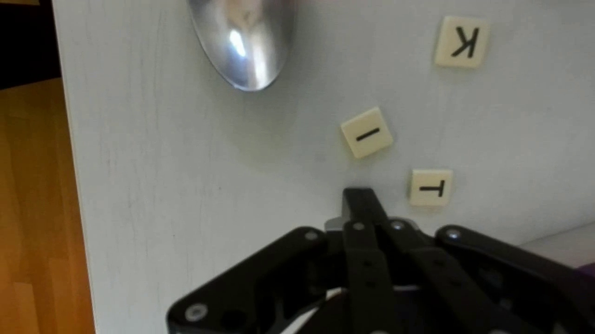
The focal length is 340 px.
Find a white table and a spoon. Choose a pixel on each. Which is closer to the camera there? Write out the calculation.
White table: at (176, 195), depth ≈ 17.0 cm
Spoon: at (247, 41), depth ≈ 11.9 cm
Comparison: 11.9 < 17.0
Answer: spoon
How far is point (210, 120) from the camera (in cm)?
15.5
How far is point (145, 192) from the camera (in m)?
0.17
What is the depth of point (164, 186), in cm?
16.9
